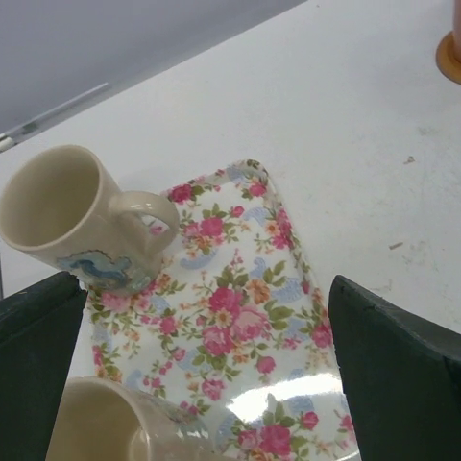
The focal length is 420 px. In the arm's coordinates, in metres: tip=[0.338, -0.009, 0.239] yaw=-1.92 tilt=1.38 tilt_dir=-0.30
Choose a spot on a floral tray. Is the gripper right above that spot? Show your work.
Floral tray: pixel (213, 341)
Where the gripper would land: (283, 380)
Error right in the picture ≈ -0.060 m
Error up in the picture ≈ 0.036 m
Picture right, in the arm's axes = (cos(yaw), sin(yaw)) = (cos(-1.92), sin(-1.92)) = (-0.342, -0.940)
Picture up, in the arm's axes = (-sin(yaw), cos(yaw)) = (0.940, -0.342)
Move = error right × picture right + error up × picture up = -0.060 × (-0.342, -0.940) + 0.036 × (0.940, -0.342) = (0.054, 0.044) m
New position = tip + move = (0.338, -0.009) + (0.054, 0.044) = (0.392, 0.035) m
Length of the move = √(0.054² + 0.044²) = 0.070 m
Lined up (within 0.02 m)? 0.070 ≥ 0.02, so no
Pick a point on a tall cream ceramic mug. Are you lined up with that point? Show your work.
Tall cream ceramic mug: pixel (49, 187)
Where the gripper would land: (283, 380)
Error right in the picture ≈ -0.173 m
Error up in the picture ≈ 0.144 m
Picture right, in the arm's axes = (cos(yaw), sin(yaw)) = (cos(-1.92), sin(-1.92)) = (-0.342, -0.940)
Picture up, in the arm's axes = (-sin(yaw), cos(yaw)) = (0.940, -0.342)
Move = error right × picture right + error up × picture up = -0.173 × (-0.342, -0.940) + 0.144 × (0.940, -0.342) = (0.195, 0.113) m
New position = tip + move = (0.338, -0.009) + (0.195, 0.113) = (0.533, 0.104) m
Length of the move = √(0.195² + 0.113²) = 0.225 m
Lined up (within 0.02 m)? 0.225 ≥ 0.02, so no
